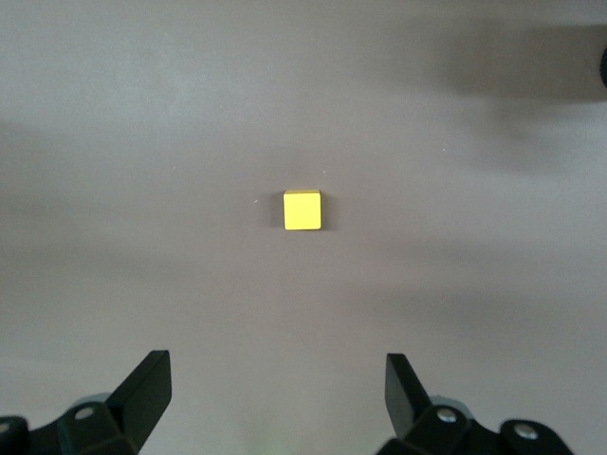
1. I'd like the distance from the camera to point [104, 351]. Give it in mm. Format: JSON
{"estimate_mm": 620}
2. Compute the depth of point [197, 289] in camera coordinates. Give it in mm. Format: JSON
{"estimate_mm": 589}
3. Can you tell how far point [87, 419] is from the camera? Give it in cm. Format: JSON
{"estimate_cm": 10.4}
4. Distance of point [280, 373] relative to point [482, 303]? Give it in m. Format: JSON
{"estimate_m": 0.347}
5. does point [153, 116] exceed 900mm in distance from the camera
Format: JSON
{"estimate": false}
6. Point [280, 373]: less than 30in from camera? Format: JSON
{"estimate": true}
